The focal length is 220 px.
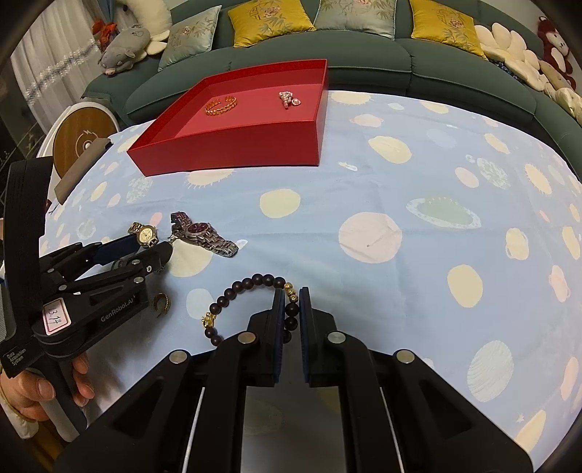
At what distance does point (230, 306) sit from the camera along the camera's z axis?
0.147m

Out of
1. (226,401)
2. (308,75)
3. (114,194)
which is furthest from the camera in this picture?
(308,75)

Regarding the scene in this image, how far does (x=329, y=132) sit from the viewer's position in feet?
0.777

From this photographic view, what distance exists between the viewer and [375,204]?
0.174 m

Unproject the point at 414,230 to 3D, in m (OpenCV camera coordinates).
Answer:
(0.095, -0.005, 0.156)

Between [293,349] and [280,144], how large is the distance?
0.545ft

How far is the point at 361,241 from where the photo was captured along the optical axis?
0.520ft

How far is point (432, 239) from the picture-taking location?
0.149 metres

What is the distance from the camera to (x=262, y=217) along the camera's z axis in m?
0.185

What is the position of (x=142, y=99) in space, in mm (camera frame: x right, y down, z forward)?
(-776, -710, 807)

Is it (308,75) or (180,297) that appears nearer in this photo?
(180,297)

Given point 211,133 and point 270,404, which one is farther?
point 211,133

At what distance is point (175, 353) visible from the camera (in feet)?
0.206

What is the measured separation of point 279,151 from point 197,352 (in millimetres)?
181

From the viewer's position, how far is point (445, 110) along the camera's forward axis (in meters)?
0.249

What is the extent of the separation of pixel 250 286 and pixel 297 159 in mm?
124

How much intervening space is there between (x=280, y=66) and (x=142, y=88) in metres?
1.058
